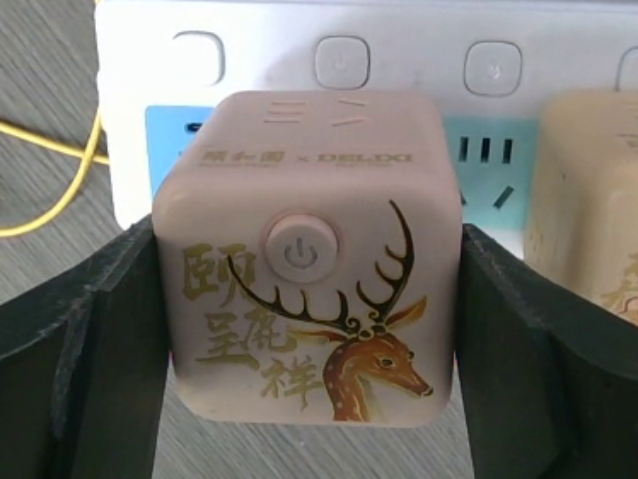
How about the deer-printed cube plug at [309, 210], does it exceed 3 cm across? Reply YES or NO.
YES
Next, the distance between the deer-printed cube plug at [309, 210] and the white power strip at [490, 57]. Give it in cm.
approx. 8.8 cm
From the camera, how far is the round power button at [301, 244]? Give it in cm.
approx. 11.9 cm
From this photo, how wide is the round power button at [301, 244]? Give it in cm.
approx. 1.3 cm
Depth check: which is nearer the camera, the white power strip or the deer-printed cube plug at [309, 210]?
the deer-printed cube plug
